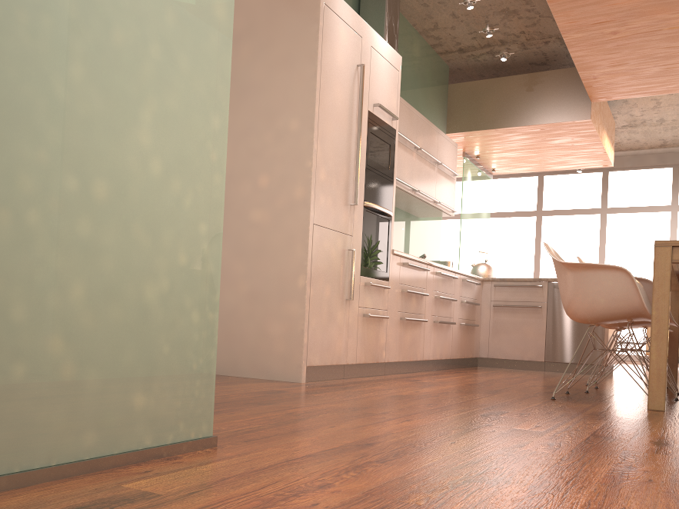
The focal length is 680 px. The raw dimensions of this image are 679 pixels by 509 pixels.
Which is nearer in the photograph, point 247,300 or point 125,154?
point 125,154

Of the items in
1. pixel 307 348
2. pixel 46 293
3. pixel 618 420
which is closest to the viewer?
pixel 46 293

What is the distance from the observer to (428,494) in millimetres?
1299

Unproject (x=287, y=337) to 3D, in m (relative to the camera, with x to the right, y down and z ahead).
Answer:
(-0.29, 0.47, 3.82)

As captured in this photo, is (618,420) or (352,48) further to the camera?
(352,48)

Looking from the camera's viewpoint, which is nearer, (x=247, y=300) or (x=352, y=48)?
(x=247, y=300)

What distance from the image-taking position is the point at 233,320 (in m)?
4.01

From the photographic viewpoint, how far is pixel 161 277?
153 cm

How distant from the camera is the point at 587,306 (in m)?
3.57

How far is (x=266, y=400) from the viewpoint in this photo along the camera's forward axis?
2770 mm

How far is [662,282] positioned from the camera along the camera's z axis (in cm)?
329

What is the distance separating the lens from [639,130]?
10225 millimetres

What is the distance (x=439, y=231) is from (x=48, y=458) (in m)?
6.87

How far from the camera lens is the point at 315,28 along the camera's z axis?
3.97 m

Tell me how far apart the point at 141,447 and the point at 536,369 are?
5671 mm

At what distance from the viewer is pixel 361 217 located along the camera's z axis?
4433mm

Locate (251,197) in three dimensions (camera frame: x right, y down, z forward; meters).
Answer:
(-0.52, -0.34, 4.04)

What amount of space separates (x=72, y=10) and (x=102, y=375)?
0.72 m

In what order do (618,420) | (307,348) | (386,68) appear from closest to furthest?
(618,420), (307,348), (386,68)

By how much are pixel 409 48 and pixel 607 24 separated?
2043mm

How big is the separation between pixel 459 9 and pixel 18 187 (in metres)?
6.20

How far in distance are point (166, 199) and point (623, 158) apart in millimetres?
11016

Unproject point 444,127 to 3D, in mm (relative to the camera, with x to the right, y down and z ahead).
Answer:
(1205, -1447, 8016)
